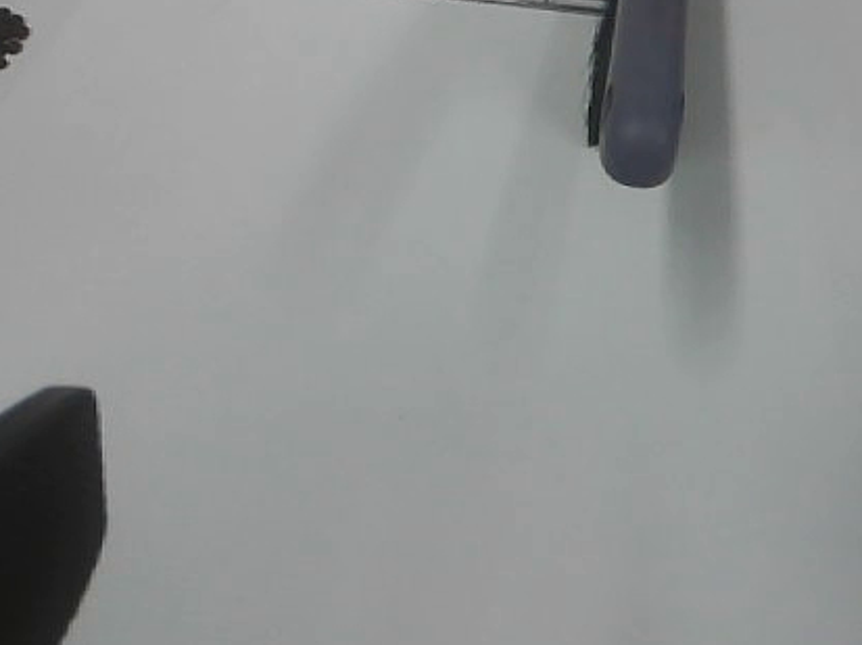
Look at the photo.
The gap between the jaw tips and the brush handle at <645, 82> is about 25.0 cm.
